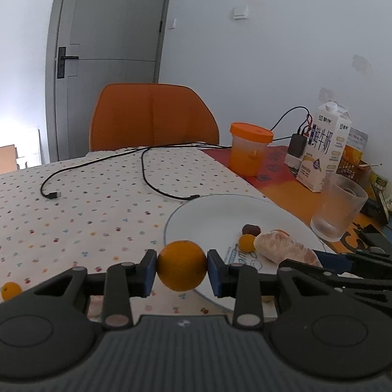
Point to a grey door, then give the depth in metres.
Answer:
(107, 61), 1.308 metres

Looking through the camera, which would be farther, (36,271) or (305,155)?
(305,155)

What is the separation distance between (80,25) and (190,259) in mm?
1695

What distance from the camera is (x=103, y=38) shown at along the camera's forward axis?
1197 millimetres

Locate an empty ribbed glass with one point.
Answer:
(338, 208)

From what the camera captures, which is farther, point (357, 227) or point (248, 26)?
point (248, 26)

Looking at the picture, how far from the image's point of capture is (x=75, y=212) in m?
0.299

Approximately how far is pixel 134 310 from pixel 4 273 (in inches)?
6.46

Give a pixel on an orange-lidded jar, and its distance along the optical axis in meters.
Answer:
[249, 148], 0.476 meters

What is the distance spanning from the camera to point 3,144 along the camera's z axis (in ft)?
3.667

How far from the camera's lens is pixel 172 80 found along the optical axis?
4.798 ft

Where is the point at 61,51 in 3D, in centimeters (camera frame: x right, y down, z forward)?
(-88.3, -98.5, 106.9)

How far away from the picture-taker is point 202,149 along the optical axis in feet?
2.040

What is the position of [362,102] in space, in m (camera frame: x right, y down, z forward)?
(0.584, -0.324, 0.569)

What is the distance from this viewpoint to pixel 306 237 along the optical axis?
27.9 cm

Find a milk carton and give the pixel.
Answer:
(323,145)

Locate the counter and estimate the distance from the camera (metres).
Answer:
[65, 211], 0.297 metres

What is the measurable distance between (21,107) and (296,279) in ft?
5.635

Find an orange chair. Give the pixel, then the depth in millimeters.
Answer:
(153, 116), 753 millimeters

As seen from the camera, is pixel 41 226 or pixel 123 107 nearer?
pixel 41 226

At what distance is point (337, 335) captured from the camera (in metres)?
0.045

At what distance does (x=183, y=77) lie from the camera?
1355 mm

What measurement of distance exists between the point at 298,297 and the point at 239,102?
1.118 meters
